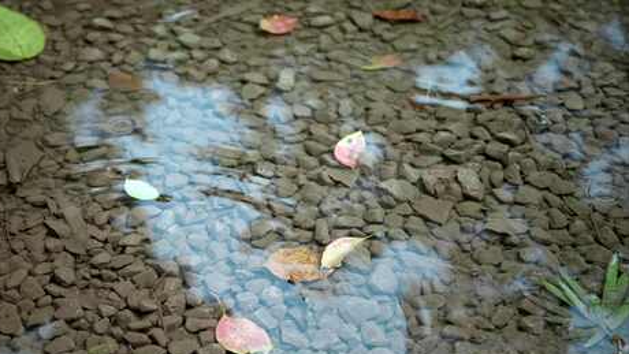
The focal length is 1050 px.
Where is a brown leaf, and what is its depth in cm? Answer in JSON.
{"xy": [294, 264], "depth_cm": 104.9}
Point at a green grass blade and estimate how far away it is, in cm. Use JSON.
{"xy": [611, 283], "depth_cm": 103.1}
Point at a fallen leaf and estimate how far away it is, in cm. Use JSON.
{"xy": [242, 336], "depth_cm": 99.4}
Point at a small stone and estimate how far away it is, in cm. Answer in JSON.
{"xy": [2, 319], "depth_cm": 100.4}
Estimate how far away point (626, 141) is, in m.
1.16
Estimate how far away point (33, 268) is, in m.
1.04
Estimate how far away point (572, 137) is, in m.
1.16
